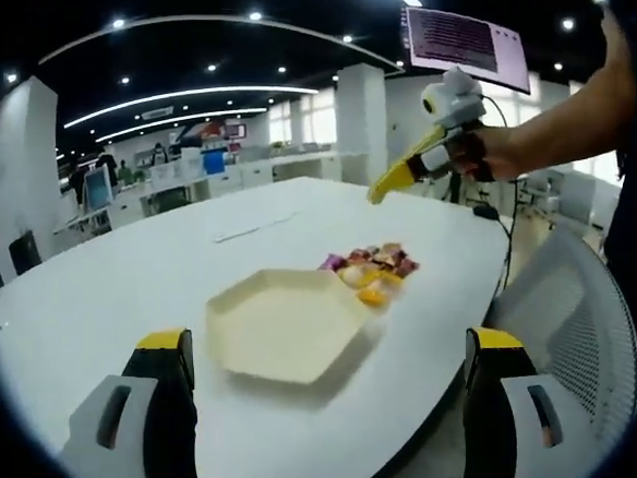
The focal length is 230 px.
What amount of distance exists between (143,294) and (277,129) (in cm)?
635.0

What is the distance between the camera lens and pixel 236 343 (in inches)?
10.22

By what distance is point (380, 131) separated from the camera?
13.480ft

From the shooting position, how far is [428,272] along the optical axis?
38.9cm

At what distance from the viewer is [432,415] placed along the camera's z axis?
6.22 inches

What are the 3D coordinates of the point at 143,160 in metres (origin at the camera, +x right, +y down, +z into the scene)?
(-4.897, -2.128, 4.777)

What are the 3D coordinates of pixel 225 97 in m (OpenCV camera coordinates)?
(-2.624, -3.895, 5.156)

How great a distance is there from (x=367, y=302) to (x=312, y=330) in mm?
95

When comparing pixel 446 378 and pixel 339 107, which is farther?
pixel 339 107

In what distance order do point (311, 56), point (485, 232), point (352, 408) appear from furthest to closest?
1. point (311, 56)
2. point (485, 232)
3. point (352, 408)

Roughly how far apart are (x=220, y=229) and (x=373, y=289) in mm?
513

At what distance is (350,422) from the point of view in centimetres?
16.6

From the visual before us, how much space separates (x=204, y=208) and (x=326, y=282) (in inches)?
31.07

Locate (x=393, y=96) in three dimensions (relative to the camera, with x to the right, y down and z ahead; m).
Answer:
(1.624, -3.123, 4.181)

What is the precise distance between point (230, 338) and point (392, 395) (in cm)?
20.7

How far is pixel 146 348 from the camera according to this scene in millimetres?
72

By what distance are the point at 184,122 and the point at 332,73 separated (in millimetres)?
4425

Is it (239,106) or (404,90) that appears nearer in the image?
(404,90)

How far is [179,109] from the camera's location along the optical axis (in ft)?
16.163

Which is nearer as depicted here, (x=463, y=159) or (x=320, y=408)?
(x=320, y=408)

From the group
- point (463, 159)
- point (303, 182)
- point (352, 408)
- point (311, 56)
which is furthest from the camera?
point (311, 56)

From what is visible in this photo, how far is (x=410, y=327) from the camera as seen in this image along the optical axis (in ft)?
0.904

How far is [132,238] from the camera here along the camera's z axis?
0.649 m
